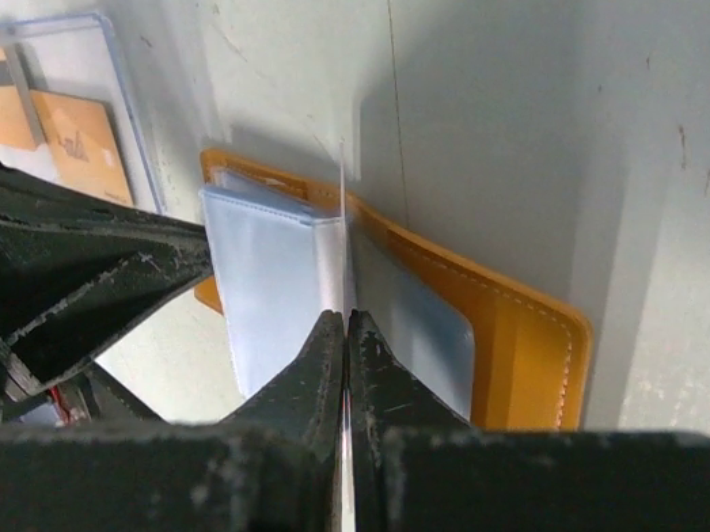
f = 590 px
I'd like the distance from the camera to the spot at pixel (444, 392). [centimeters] 16.8 centimeters.
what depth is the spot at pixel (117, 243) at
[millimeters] 197 millimeters.
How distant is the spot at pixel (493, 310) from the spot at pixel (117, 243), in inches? 5.0 inches.
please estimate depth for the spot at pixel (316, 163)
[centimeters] 17.9 centimeters.
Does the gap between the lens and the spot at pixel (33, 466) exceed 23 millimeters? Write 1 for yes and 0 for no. 1
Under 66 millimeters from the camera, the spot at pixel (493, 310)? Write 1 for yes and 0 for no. 0
